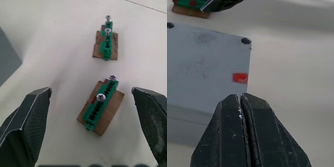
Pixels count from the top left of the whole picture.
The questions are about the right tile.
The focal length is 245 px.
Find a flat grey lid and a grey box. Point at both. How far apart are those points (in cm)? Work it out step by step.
Flat grey lid: pixel (197, 61), depth ≈ 17.8 cm
Grey box: pixel (173, 117), depth ≈ 16.6 cm
Gap across the image ≈ 4.2 cm
Depth gap = 17.8 - 16.6 = 1.2 cm
Total distance = √(gap across the image² + depth gap²) = √(4.2² + 1.2²) = 4.4 cm
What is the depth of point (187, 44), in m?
0.188
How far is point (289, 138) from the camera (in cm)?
6.8
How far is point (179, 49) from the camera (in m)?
0.184
